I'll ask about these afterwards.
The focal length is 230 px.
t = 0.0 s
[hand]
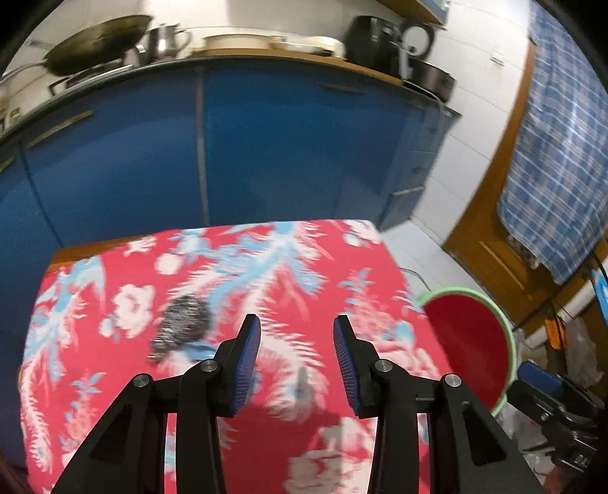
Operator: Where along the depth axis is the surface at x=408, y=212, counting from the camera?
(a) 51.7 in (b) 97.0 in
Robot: (a) 51.7 in
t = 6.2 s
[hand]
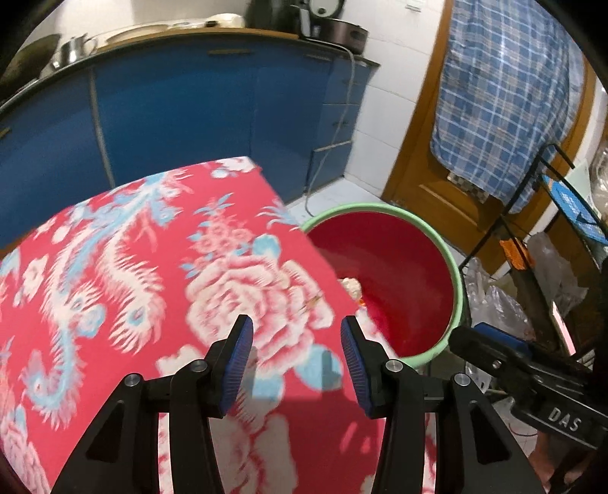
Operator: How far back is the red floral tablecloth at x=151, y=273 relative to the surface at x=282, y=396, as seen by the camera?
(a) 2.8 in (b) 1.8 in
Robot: (b) 1.8 in
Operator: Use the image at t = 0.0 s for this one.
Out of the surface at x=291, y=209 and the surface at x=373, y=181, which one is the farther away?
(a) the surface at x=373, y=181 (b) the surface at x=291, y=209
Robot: (a) the surface at x=373, y=181
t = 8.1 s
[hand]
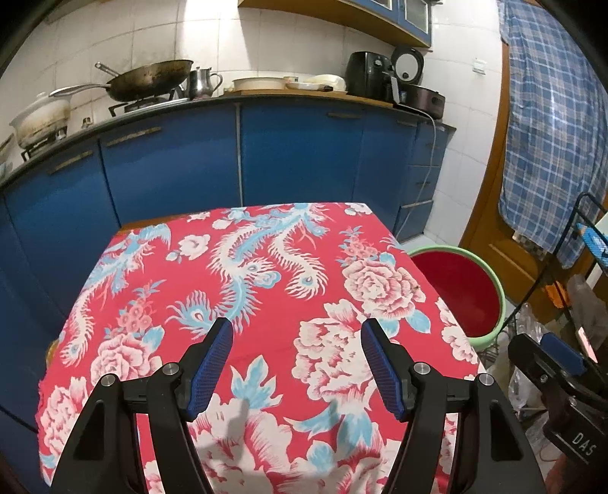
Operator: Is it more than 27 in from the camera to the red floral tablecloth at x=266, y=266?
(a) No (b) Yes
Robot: (a) No
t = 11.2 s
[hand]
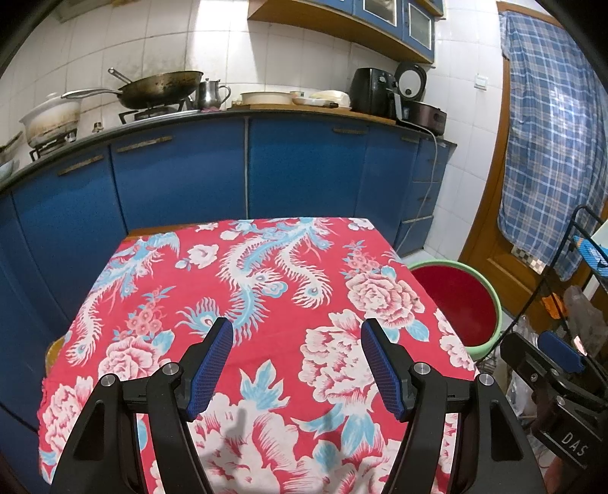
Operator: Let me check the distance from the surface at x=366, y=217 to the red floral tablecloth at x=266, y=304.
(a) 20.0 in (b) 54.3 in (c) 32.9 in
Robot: (c) 32.9 in
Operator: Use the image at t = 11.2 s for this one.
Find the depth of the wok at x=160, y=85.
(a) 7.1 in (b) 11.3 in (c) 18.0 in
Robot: (c) 18.0 in
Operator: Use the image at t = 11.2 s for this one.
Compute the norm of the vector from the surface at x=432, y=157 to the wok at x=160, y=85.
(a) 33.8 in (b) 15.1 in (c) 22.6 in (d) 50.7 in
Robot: (d) 50.7 in
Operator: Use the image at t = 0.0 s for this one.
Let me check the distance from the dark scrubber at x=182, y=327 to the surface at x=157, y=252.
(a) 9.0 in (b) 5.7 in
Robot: (b) 5.7 in
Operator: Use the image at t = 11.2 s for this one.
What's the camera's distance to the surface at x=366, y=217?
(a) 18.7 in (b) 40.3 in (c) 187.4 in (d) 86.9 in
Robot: (b) 40.3 in
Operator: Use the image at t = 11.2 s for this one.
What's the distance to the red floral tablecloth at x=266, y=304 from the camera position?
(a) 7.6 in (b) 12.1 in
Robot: (b) 12.1 in
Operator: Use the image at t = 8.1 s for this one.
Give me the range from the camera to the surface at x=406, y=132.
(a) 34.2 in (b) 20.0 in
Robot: (a) 34.2 in
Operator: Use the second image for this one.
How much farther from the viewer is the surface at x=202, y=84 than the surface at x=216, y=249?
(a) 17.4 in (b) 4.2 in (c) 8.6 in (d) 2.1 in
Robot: (c) 8.6 in
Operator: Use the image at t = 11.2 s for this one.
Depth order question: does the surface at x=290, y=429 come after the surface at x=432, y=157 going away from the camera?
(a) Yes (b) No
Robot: (b) No
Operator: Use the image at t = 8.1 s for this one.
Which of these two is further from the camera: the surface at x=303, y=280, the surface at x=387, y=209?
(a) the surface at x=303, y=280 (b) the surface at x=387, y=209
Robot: (b) the surface at x=387, y=209
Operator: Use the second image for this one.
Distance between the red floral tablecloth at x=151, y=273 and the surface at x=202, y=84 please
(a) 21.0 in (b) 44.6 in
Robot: (a) 21.0 in
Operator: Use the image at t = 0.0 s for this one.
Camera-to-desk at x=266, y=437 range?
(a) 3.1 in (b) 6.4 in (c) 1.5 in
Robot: (b) 6.4 in
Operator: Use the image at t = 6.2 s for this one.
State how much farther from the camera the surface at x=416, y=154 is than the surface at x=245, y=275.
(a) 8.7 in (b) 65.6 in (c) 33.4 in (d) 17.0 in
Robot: (c) 33.4 in
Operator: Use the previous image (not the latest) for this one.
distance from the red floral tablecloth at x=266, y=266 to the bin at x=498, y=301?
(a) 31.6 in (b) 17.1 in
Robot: (b) 17.1 in
